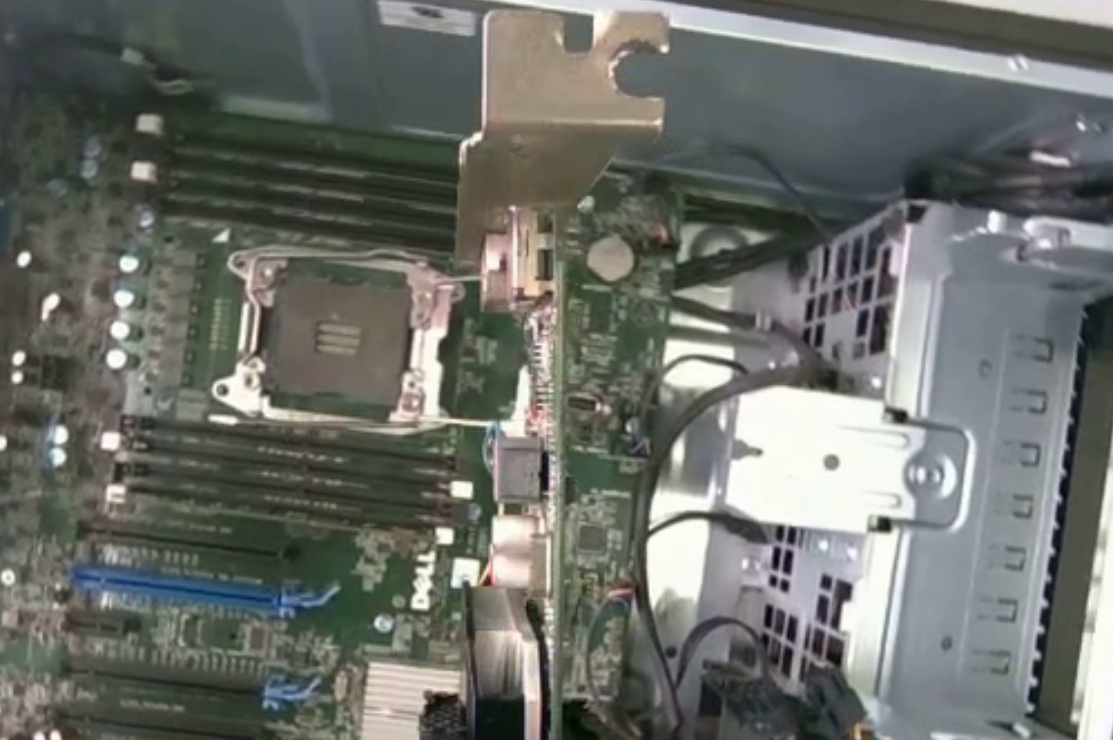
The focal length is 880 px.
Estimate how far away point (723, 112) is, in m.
0.308
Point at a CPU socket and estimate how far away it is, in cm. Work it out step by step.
Pixel: (344, 330)
Edges: (240, 330), (441, 342)
Size in the image = √((441 - 240)² + (342 - 330)²) = 201 px
Actual size ≈ 8.7 cm
Depth = focal length × actual size / size in the image = 880 × 8.7 / 201 = 38.1 cm
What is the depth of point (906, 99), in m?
0.272
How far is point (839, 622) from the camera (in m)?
0.326
